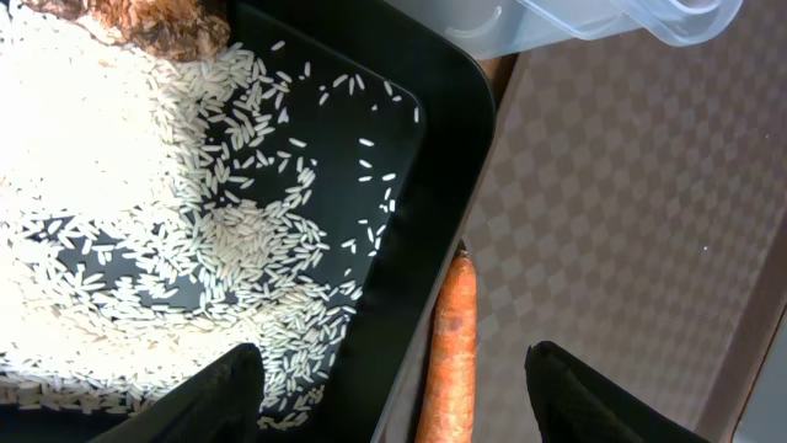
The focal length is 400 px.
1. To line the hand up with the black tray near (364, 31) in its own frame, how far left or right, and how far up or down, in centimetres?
Left by 1.1 centimetres, then up by 7.1 centimetres.
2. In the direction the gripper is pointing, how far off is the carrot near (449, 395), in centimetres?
Approx. 6.2 centimetres.
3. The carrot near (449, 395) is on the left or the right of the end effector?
Right.
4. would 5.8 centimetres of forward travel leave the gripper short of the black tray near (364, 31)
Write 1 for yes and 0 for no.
1
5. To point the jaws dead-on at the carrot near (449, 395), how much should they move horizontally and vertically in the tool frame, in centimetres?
Right by 2.6 centimetres, then down by 8.4 centimetres.
